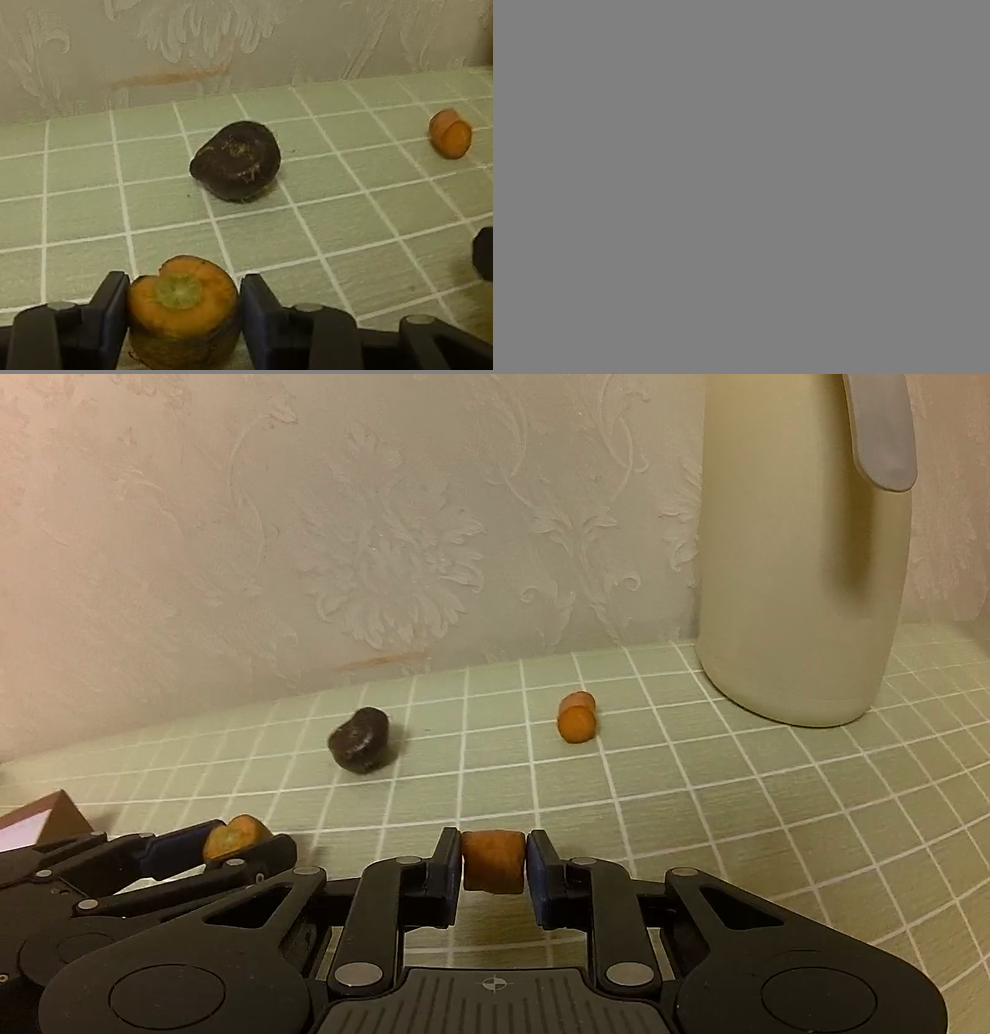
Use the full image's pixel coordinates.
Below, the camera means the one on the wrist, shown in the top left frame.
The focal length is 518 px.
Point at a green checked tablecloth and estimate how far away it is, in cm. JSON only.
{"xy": [34, 206], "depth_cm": 23.9}
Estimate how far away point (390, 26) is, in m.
0.34
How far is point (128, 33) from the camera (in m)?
0.31
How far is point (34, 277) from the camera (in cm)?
20.2
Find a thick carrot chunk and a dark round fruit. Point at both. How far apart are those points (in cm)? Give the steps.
Thick carrot chunk: pixel (183, 306), depth: about 13.5 cm
Dark round fruit: pixel (236, 161), depth: about 22.9 cm
Offset across the image: about 4.5 cm
Depth offset = 22.9 - 13.5 = 9.4 cm
Straight-line distance = sqrt(offset across the image^2 + depth offset^2) = sqrt(4.5^2 + 9.4^2) = 10.4 cm
